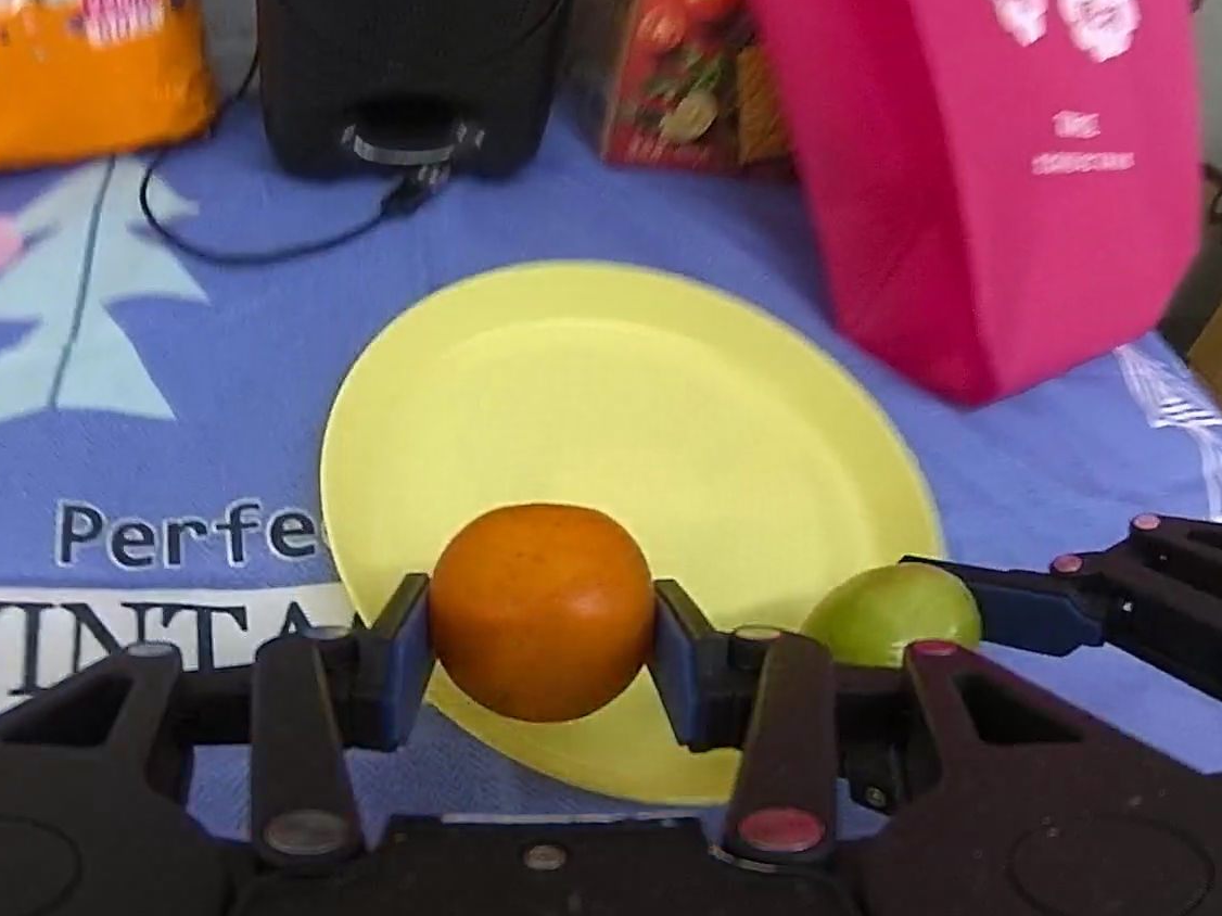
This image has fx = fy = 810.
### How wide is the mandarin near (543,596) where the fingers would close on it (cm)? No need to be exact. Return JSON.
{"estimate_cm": 4}

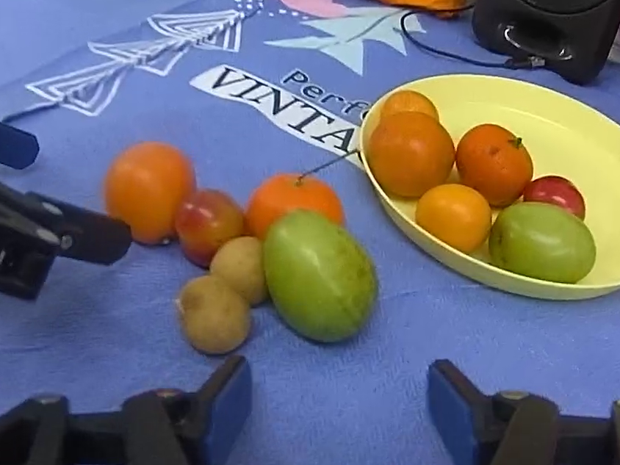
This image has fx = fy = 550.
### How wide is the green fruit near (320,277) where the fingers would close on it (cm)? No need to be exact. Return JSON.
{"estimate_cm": 5}

